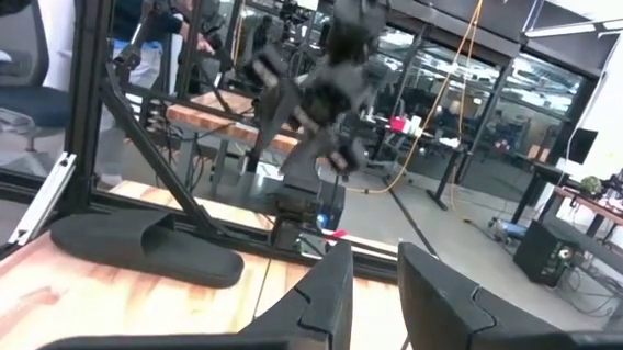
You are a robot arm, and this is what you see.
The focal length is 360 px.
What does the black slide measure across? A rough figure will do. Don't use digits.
ninety-two millimetres

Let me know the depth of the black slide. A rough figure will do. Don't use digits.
five hundred seven millimetres

